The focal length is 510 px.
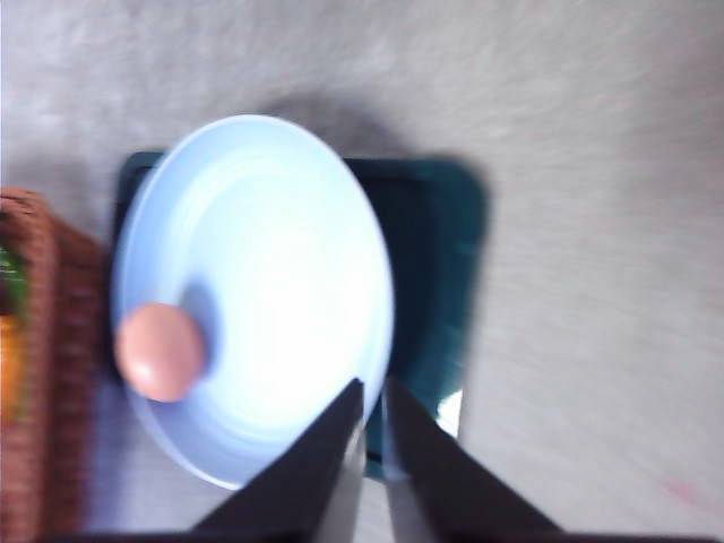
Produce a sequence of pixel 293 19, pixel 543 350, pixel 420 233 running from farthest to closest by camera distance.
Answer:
1. pixel 293 19
2. pixel 420 233
3. pixel 543 350

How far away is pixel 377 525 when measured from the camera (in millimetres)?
267

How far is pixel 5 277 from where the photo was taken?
358 millimetres

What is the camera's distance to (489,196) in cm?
23.8

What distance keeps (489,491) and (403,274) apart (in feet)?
0.596

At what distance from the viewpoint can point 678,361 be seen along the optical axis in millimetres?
205

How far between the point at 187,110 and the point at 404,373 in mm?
214

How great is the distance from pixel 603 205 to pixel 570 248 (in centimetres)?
2.2

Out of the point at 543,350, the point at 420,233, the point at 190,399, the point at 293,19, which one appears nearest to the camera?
the point at 543,350

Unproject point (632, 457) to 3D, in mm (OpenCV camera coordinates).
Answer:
(108, 77, 213)

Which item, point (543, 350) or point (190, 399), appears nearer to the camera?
point (543, 350)

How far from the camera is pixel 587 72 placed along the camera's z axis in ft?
0.714

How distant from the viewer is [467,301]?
0.239m

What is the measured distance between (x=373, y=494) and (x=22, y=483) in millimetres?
231

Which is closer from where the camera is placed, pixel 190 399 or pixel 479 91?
pixel 479 91

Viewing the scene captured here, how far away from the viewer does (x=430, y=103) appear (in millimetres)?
250

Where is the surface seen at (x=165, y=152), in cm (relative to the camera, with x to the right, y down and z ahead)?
(-13.4, -7.7, 33.3)

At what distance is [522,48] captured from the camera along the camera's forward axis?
0.754 feet

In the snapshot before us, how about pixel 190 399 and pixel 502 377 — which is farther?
pixel 190 399

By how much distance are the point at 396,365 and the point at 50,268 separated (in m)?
0.229

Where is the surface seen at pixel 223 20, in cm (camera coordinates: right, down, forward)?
(-8.9, -15.0, 31.0)

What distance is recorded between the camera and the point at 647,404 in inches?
8.26

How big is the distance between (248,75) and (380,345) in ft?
0.597
